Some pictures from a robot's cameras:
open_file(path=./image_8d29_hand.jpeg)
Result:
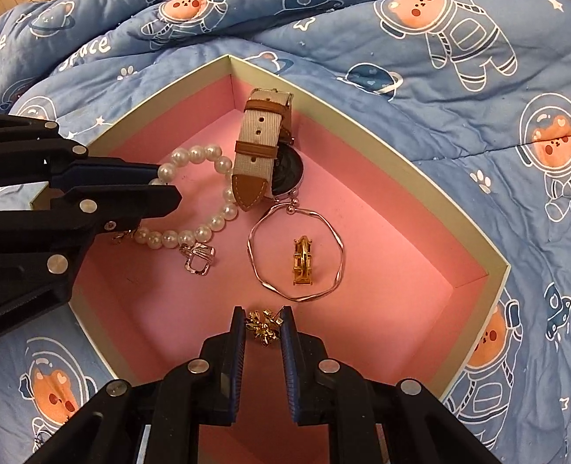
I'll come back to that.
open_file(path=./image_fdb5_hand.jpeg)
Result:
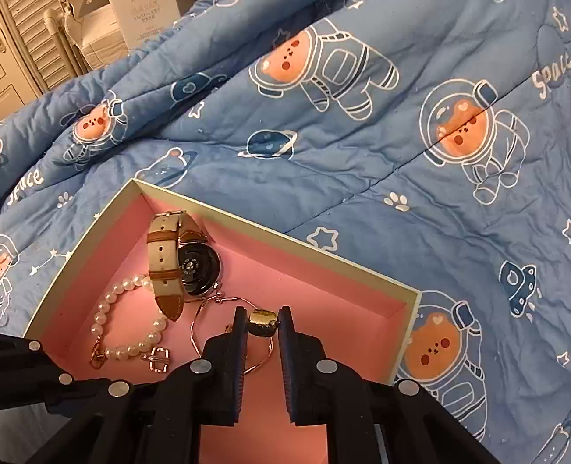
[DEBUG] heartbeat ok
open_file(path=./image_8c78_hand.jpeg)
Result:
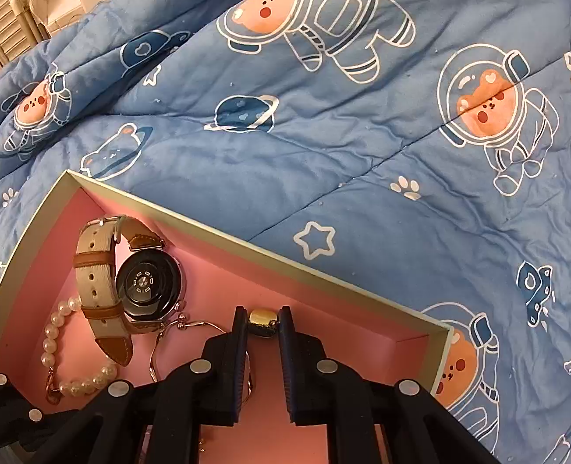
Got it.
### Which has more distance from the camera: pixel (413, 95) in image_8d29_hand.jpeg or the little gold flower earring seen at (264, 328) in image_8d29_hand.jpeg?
Pixel (413, 95) in image_8d29_hand.jpeg is the more distant one.

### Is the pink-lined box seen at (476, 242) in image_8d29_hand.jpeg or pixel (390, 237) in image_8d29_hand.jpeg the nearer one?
The pink-lined box seen at (476, 242) in image_8d29_hand.jpeg is closer to the camera.

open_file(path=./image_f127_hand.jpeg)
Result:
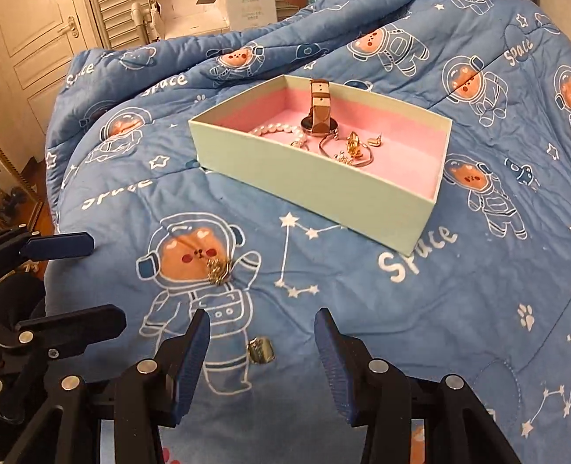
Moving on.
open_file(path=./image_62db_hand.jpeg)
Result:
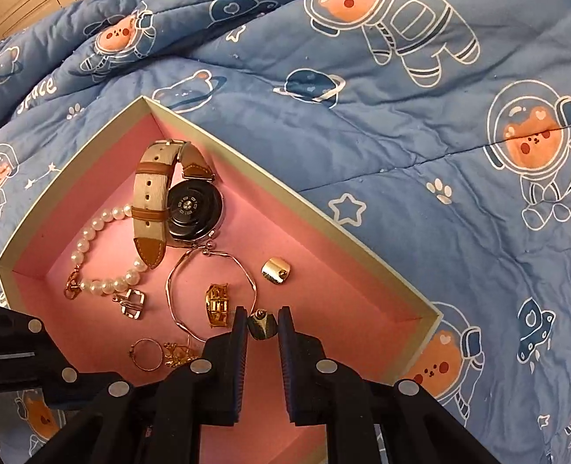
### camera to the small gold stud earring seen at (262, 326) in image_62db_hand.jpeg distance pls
The depth is 4.6in.

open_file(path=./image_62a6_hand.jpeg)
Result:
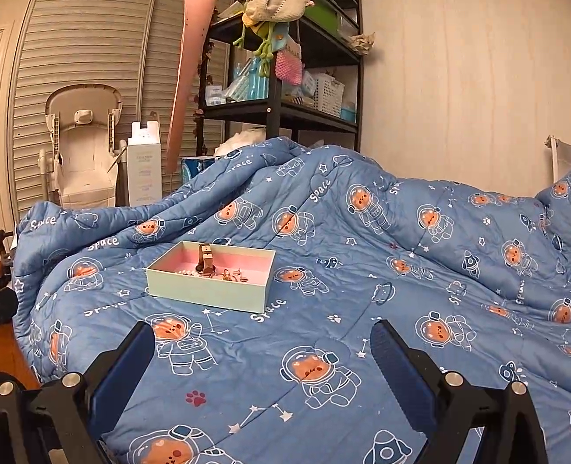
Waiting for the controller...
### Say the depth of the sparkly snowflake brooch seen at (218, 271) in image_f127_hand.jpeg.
Approximately 6.4in.

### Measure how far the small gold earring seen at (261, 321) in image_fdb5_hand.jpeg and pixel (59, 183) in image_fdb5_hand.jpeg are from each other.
It comes to 10.4in.

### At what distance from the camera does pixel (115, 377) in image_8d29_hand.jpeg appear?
Close to 2.7in.

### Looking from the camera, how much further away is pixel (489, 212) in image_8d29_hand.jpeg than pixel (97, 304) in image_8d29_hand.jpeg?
Roughly 2.3in.

